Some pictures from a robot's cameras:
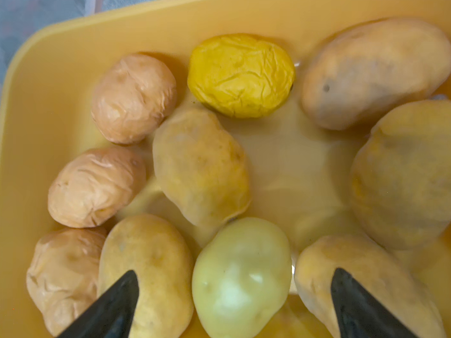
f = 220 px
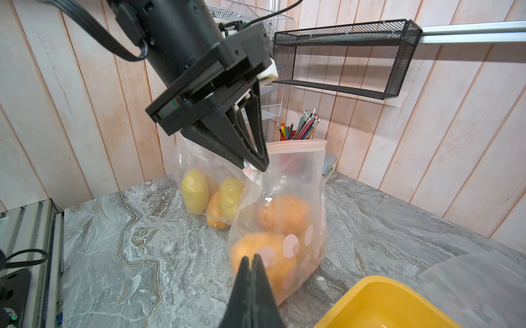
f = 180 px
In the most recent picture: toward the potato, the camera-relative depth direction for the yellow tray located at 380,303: farther
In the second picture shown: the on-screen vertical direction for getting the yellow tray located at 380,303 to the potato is up
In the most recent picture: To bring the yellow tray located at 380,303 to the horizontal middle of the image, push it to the left.
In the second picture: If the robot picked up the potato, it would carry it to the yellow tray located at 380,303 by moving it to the right in the frame.
